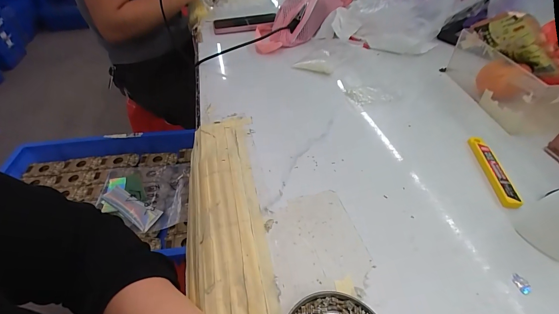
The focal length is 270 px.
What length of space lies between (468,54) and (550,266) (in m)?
0.345

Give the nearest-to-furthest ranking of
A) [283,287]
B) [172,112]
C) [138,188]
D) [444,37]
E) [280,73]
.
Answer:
[283,287], [280,73], [444,37], [138,188], [172,112]

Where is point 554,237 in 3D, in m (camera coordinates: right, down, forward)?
(0.232, 0.069, 0.250)

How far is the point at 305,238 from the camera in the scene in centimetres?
26.6

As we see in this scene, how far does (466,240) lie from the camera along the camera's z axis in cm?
26.7

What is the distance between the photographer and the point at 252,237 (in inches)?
10.29

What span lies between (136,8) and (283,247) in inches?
27.91

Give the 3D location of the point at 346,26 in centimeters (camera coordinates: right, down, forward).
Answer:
(14.1, -28.1, 59.9)

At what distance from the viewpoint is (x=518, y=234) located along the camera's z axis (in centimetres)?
27.2

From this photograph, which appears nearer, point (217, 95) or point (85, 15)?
point (217, 95)

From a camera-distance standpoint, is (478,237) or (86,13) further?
(86,13)

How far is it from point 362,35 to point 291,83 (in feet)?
0.683

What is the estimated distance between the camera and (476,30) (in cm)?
44.4

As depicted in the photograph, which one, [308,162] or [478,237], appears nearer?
[478,237]

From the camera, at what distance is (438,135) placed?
383mm

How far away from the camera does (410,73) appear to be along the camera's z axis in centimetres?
49.9

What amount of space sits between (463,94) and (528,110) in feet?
0.354

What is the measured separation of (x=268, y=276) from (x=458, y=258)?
17.0cm

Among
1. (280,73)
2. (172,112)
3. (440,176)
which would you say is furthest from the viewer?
(172,112)

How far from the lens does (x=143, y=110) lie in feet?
3.183

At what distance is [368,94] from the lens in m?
0.432

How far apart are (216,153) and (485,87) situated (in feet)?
1.287

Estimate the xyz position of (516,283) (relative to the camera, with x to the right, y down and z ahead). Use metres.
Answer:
(0.194, 0.105, 0.240)
